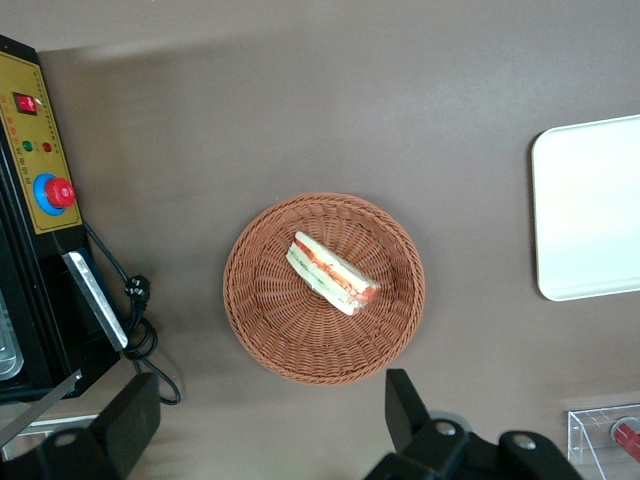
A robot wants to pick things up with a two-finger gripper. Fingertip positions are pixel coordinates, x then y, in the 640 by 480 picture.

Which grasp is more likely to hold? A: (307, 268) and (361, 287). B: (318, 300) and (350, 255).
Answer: B

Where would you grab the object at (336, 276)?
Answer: [[313, 294], [342, 250]]

